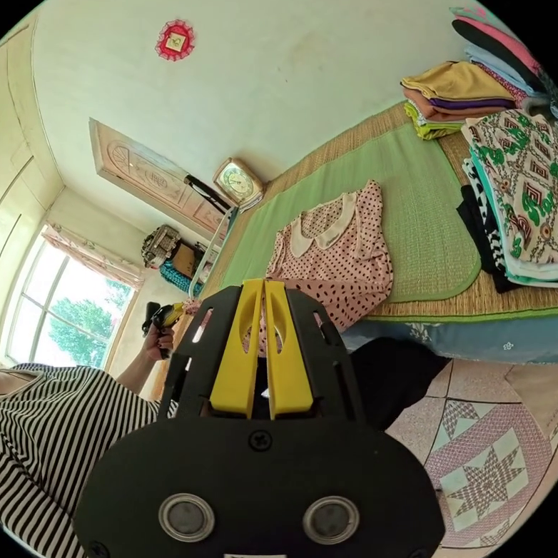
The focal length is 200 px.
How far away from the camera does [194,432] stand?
4.2cm

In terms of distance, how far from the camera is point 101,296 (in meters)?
2.419

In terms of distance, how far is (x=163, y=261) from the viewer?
2.408 m

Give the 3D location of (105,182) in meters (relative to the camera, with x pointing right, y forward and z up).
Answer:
(-2.163, 1.769, 1.267)

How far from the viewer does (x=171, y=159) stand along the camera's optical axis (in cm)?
134.2

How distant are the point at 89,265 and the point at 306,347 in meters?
3.612

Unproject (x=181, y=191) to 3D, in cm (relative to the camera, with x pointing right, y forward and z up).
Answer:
(-99.9, 183.2, 92.5)

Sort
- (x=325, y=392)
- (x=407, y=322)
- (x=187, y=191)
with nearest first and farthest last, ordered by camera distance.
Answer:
(x=325, y=392) < (x=407, y=322) < (x=187, y=191)

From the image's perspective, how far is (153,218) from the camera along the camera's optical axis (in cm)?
236.9

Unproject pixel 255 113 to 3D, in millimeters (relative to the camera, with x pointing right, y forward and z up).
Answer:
(-112, 895, 924)

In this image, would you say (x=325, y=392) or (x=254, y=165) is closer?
(x=325, y=392)

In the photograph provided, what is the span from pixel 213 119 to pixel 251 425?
1427 mm

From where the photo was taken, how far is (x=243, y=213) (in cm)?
151.1

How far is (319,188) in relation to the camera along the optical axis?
81.8 cm

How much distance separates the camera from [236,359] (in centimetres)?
7.0

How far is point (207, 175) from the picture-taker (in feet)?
4.756

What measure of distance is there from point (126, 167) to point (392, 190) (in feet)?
8.036

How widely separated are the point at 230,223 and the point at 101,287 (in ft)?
8.590

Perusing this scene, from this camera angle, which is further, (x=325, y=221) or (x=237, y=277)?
(x=237, y=277)

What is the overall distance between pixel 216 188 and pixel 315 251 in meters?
1.320

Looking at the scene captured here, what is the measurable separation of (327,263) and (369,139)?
614 millimetres

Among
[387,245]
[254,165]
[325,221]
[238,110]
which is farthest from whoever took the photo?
[254,165]

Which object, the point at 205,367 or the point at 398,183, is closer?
the point at 205,367
